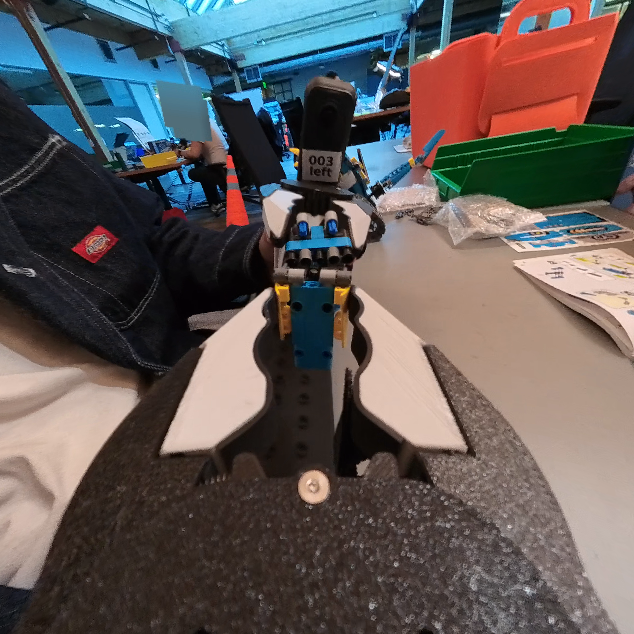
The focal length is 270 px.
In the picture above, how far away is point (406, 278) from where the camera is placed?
387mm

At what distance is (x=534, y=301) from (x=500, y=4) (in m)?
7.837

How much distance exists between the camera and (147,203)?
388 millimetres

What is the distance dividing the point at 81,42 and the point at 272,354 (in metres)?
7.363

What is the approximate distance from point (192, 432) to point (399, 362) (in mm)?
62

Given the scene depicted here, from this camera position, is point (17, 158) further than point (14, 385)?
Yes

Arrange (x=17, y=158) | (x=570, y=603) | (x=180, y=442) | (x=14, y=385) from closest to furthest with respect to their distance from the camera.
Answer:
(x=570, y=603) < (x=180, y=442) < (x=14, y=385) < (x=17, y=158)

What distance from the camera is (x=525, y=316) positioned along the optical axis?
0.953ft

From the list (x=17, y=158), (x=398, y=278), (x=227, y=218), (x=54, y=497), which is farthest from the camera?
(x=227, y=218)

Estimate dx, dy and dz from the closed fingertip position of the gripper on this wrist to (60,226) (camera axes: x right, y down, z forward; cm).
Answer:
(-24.3, -7.1, 10.0)

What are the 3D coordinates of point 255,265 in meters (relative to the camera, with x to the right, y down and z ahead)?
(-0.082, -0.069, 0.355)

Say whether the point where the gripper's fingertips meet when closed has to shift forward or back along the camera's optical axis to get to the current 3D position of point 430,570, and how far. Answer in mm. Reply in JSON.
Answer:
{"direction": "back", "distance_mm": 111}

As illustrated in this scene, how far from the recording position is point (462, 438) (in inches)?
2.52

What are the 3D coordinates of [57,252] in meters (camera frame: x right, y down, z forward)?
(-0.241, -0.060, 0.247)

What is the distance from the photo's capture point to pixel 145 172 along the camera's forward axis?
9.250ft

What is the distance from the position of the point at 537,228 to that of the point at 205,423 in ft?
1.879

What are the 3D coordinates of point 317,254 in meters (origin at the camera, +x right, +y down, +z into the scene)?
(0.000, -0.034, 0.147)

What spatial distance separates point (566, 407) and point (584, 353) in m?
0.071

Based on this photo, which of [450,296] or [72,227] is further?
[450,296]

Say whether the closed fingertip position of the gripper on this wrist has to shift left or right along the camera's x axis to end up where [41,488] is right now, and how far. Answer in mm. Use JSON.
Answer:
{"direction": "left", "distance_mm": 192}

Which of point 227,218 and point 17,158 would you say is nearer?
point 17,158

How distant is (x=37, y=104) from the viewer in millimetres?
4437

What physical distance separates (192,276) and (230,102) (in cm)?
108.7

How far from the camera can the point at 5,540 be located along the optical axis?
0.558 feet

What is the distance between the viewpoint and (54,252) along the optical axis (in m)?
0.245

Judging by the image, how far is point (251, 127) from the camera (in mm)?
1219

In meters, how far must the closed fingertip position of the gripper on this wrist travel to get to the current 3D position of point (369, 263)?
0.312
